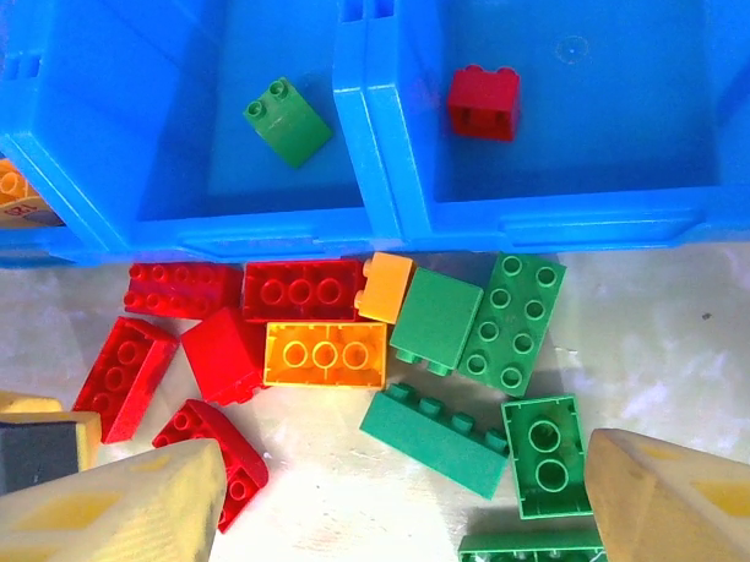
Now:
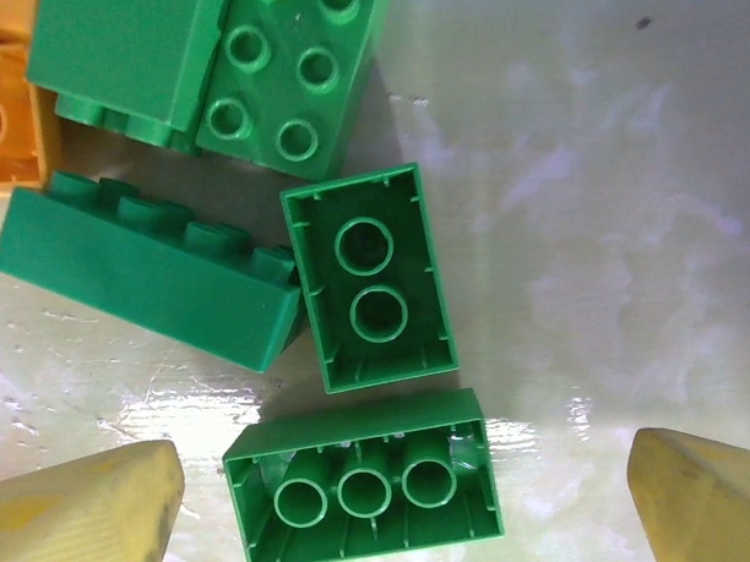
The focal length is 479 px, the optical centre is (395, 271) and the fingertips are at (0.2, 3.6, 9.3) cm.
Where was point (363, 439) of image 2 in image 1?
[538, 550]
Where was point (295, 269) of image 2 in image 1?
[507, 445]
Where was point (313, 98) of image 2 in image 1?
[519, 356]
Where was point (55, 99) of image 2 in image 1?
[396, 351]
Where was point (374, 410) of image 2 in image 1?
[543, 536]
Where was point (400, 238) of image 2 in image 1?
[564, 433]
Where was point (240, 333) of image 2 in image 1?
[479, 478]
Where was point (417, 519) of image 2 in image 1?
out of view
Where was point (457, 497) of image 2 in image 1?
out of view
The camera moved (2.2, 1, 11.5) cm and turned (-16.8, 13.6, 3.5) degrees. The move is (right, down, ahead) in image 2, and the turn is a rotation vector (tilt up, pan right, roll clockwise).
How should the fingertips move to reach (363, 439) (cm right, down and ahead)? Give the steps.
In image 1: (538, 550)
Lens distortion: small
Corrected for the turn = (538, 550) rotated by (16.8, -13.6, -3.5) degrees = (421, 373)
Parallax in y = 373 - 439 = -66 px
Pixels from centre = 373 - 271 = 102 px
Depth = (focal length · move down - pixels from centre · move ahead) / parallax = (479 · 1 - 102 · 11.5) / (-66) = (479 - 1173) / (-66) = -694 / (-66) = 10.5 cm
Right of the camera = (x - centre x) · depth / focal length = (363 - 395) · 10.5 / 479 = -0.7 cm
Down from the camera = (y - centre y) · depth / focal length = (439 - 271) · 10.5 / 479 = 3.7 cm
Offset = (right, down, depth) - fingertips = (-0.7, 3.7, 10.5) - (0.2, 3.6, 9.3) = (-0.9, 0.1, 1.2) cm
Between the fingers? maybe
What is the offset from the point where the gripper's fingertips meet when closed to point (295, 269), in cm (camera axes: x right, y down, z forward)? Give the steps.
In image 1: (507, 445)
Lens distortion: small
Corrected for the turn = (507, 445) rotated by (16.8, -13.6, -3.5) degrees = (393, 291)
Parallax in x = 393 - 295 = 98 px
Pixels from centre = 393 - 395 = -2 px
Depth = (focal length · move right - pixels from centre · move ahead) / parallax = (479 · 2.2 - (-2) · 11.5) / 98 = (1053.8 - (-23)) / 98 = 1076.8 / 98 = 11.0 cm
Right of the camera = (x - centre x) · depth / focal length = (295 - 395) · 11.0 / 479 = -2.3 cm
Down from the camera = (y - centre y) · depth / focal length = (269 - 271) · 11.0 / 479 = 0.0 cm
Offset = (right, down, depth) - fingertips = (-2.3, 0.0, 11.0) - (0.2, 3.6, 9.3) = (-2.5, -3.6, 1.7) cm
Between the fingers? no
